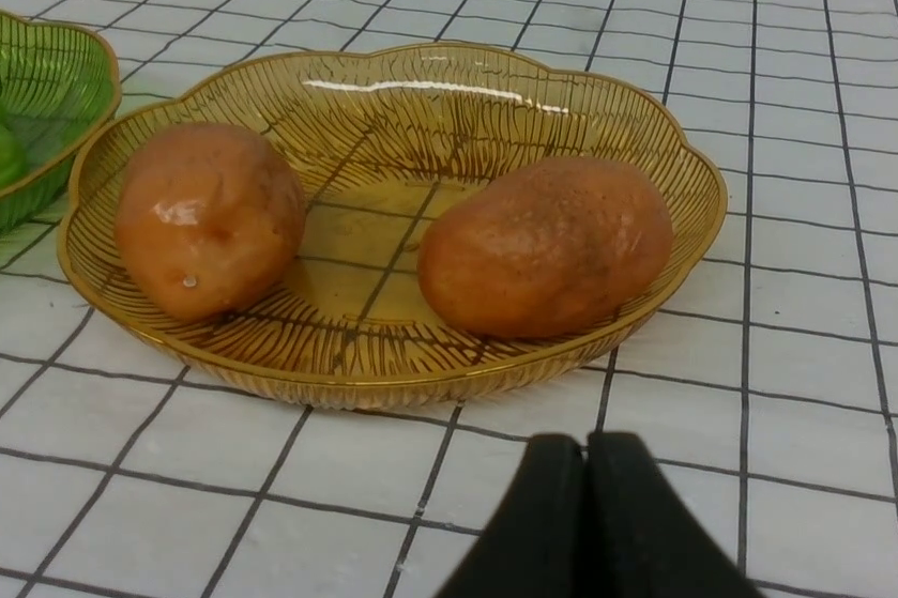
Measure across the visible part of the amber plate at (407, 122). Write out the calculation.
Actual span ≈ 24.4 cm
Edges: (57, 248), (726, 204)
Span in the image = √((726 - 57)² + (248 - 204)²) = 670 px
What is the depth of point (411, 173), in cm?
46.4
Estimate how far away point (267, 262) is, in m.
0.34
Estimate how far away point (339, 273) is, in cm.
39.6
